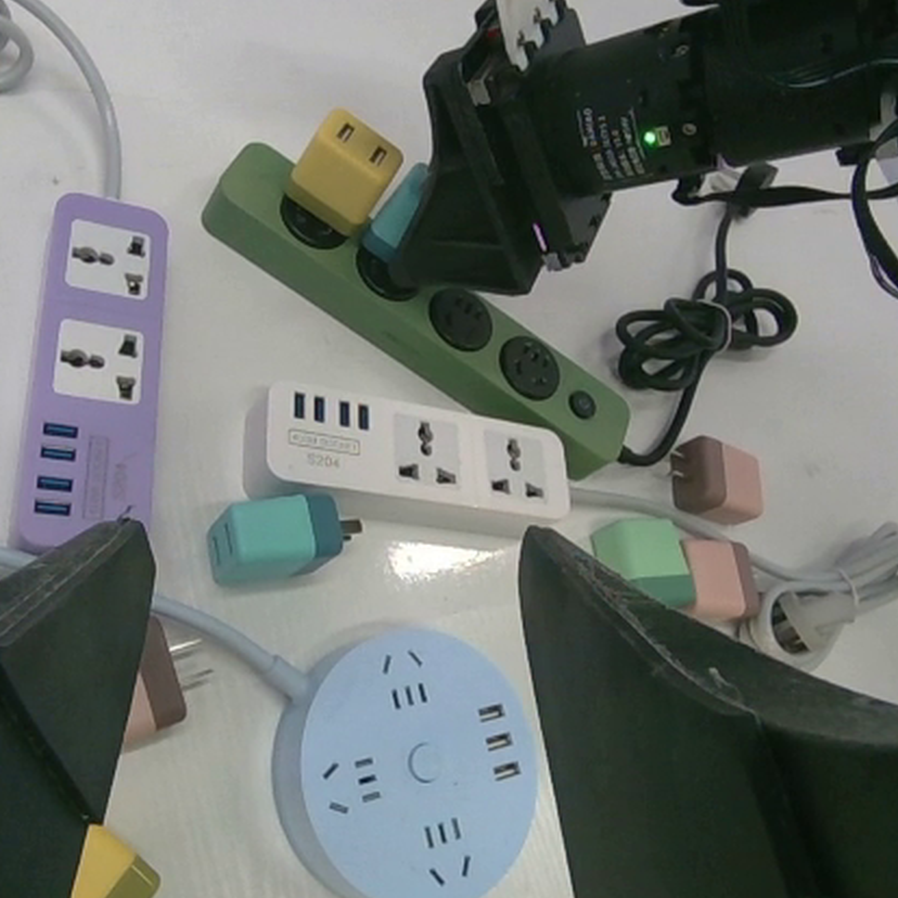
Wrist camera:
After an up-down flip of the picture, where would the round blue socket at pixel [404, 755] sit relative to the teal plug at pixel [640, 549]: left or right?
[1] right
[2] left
2

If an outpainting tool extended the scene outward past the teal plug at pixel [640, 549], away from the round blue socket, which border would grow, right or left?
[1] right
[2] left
1

